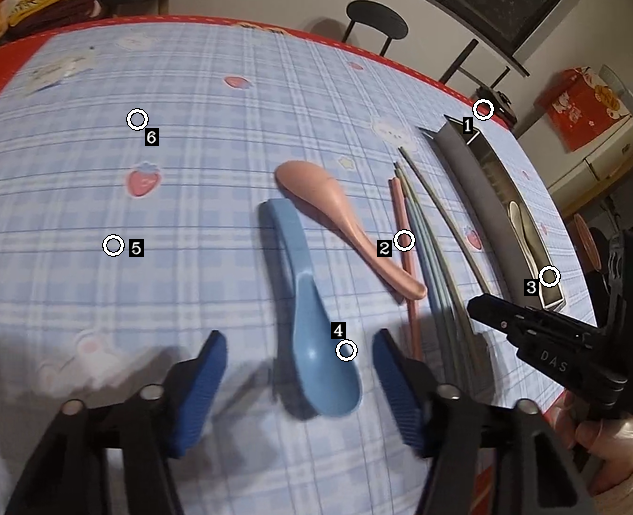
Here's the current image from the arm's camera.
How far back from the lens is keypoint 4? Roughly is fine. roughly 0.17 m
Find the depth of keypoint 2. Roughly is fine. roughly 0.24 m
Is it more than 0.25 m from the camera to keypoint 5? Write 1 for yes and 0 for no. 0
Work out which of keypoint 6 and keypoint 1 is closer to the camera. keypoint 6
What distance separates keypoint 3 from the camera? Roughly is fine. roughly 0.30 m
